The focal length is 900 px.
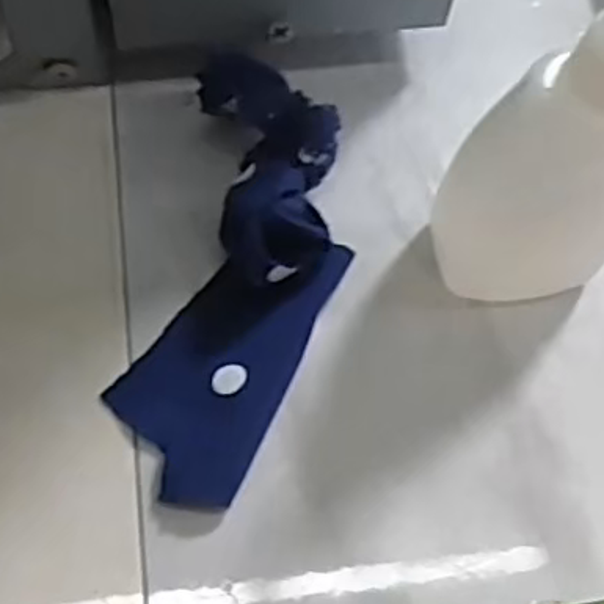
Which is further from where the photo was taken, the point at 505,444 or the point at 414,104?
the point at 414,104

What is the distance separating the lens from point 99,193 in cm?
23.0

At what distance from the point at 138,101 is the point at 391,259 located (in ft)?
0.26

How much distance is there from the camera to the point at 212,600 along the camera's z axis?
0.617ft

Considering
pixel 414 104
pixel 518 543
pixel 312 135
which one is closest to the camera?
pixel 518 543

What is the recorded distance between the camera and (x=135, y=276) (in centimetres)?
22.2

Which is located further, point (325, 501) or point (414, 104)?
point (414, 104)

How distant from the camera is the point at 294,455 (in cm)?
20.3

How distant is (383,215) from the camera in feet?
0.76

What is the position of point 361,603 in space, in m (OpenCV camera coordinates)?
(0.013, 0.065, 0.192)

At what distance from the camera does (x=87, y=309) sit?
215mm

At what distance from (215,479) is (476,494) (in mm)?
60

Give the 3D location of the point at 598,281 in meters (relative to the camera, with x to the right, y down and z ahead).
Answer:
(0.075, -0.005, 0.229)

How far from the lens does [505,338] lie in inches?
8.67

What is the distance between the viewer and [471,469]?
0.679 feet

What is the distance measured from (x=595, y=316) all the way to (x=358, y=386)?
63 millimetres

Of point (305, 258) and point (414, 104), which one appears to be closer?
point (305, 258)

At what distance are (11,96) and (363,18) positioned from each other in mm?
94

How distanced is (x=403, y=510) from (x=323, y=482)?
0.02 metres

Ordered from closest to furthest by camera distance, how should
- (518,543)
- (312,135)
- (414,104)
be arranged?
1. (518,543)
2. (312,135)
3. (414,104)

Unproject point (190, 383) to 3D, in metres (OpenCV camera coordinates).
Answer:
(-0.026, 0.019, 0.207)

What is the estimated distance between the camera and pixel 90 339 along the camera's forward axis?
212 millimetres

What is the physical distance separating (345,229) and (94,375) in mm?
71
